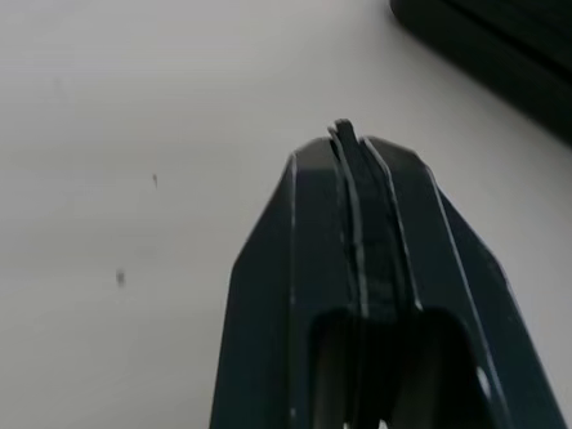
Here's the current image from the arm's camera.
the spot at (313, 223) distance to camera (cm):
6
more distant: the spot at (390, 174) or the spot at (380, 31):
spot at (380, 31)
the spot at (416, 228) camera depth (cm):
6
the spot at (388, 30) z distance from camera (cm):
22
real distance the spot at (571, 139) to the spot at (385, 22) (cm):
10
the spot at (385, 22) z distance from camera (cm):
23
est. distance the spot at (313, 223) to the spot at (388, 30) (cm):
19
